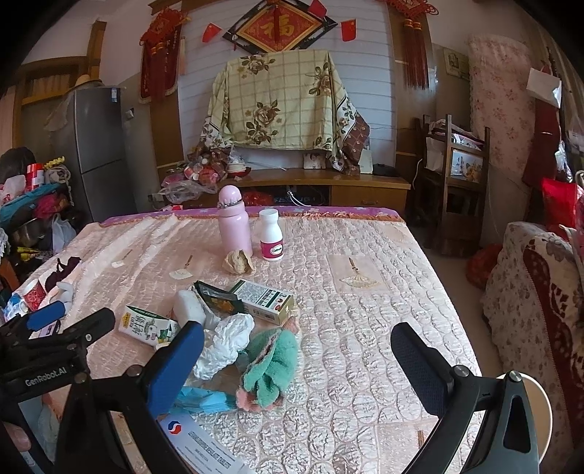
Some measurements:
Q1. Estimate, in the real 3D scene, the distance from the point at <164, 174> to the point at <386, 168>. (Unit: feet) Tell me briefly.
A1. roughly 6.3 ft

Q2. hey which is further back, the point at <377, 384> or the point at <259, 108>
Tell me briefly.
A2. I think the point at <259, 108>.

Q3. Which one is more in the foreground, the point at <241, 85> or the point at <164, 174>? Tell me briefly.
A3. The point at <241, 85> sits closer.

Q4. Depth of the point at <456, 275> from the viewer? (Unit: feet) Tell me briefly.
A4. It's roughly 3.5 ft from the lens.

